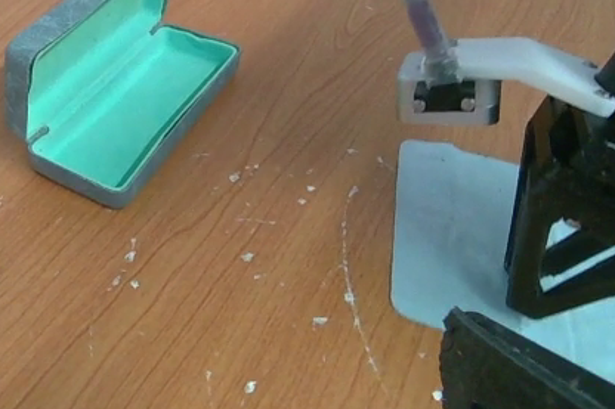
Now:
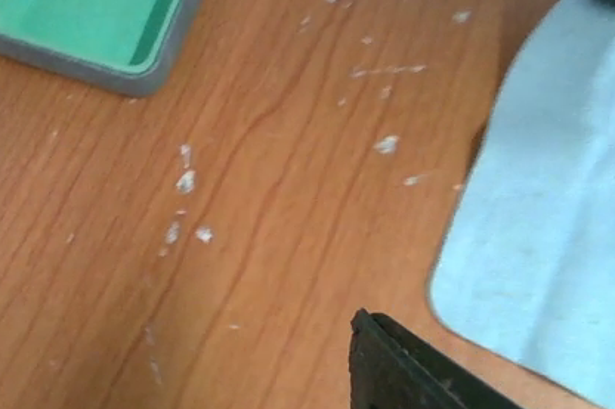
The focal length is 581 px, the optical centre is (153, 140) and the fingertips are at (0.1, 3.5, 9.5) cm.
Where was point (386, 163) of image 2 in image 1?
[245, 265]
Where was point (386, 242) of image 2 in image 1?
[236, 304]
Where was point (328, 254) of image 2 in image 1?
[203, 304]
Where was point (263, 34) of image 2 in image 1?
[190, 191]
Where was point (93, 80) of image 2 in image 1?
[90, 193]
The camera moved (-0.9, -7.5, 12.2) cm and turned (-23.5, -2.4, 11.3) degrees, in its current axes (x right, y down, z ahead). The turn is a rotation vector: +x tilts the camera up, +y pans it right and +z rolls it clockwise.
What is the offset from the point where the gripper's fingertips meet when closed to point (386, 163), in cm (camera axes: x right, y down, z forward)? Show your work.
In image 1: (245, 265)
Lens distortion: small
Without the rotation = (245, 265) rotated by (23.5, 2.4, -11.3) degrees = (270, 1)
Parallax in y = 1 - 163 = -162 px
Pixels from centre = 1 - 140 = -139 px
Depth = (focal length * move down - pixels from centre * move ahead) / parallax = (581 * (-7.5) - (-139) * 12.2) / (-162) = (-4357.5 - (-1695.8)) / (-162) = -2661.7 / (-162) = 16.4 cm
Right of the camera = (x - centre x) * depth / focal length = (386 - 153) * 16.4 / 581 = 6.6 cm
Down from the camera = (y - centre y) * depth / focal length = (163 - 140) * 16.4 / 581 = 0.6 cm
Offset = (right, down, depth) - fingertips = (6.6, 0.6, 16.4) - (0.1, 3.5, 9.5) = (6.5, -2.9, 6.9) cm
Is that point where the fingertips would close? no
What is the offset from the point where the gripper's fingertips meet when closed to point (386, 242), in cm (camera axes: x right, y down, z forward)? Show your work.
In image 1: (236, 304)
Lens distortion: small
Without the rotation = (236, 304) rotated by (23.5, 2.4, -11.3) degrees = (266, 41)
Parallax in y = 41 - 242 = -201 px
Pixels from centre = 41 - 140 = -99 px
Depth = (focal length * move down - pixels from centre * move ahead) / parallax = (581 * (-7.5) - (-99) * 12.2) / (-201) = (-4357.5 - (-1207.8)) / (-201) = -3149.7 / (-201) = 15.7 cm
Right of the camera = (x - centre x) * depth / focal length = (386 - 153) * 15.7 / 581 = 6.3 cm
Down from the camera = (y - centre y) * depth / focal length = (242 - 140) * 15.7 / 581 = 2.8 cm
Offset = (right, down, depth) - fingertips = (6.3, 2.8, 15.7) - (0.1, 3.5, 9.5) = (6.2, -0.7, 6.2) cm
Is that point where the fingertips would close? no
